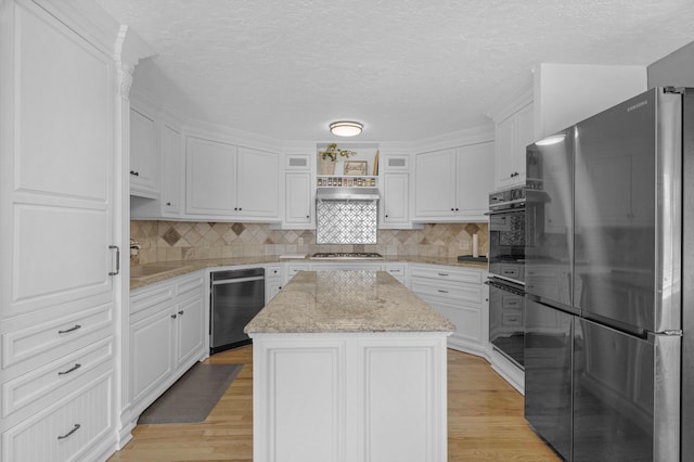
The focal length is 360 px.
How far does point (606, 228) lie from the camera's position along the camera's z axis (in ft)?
5.17

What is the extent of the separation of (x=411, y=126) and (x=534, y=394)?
106 inches

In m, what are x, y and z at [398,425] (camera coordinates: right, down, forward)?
(0.20, 0.75, 1.41)

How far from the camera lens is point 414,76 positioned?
2611mm

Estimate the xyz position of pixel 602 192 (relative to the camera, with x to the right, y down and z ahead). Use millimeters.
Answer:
(1121, -169, 1599)

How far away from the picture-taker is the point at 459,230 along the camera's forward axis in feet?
14.8

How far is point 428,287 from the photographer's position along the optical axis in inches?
159

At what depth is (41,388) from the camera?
1.52 meters

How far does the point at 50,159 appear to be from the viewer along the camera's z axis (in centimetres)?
155

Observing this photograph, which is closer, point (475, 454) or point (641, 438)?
point (641, 438)

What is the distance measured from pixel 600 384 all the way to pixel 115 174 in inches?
104

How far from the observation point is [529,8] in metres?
1.81

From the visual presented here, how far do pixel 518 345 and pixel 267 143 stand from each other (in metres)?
3.35

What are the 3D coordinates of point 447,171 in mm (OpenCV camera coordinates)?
(1153, -679, 4184)

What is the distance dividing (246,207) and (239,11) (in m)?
2.56

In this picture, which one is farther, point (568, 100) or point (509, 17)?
point (568, 100)

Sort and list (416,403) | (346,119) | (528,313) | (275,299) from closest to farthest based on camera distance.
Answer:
1. (416,403)
2. (275,299)
3. (528,313)
4. (346,119)

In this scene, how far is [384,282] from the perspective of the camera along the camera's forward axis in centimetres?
230

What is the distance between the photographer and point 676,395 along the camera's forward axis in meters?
1.37

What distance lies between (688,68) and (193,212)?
397cm

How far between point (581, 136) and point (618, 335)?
2.99 ft

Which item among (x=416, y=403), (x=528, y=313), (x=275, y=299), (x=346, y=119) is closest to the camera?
(x=416, y=403)
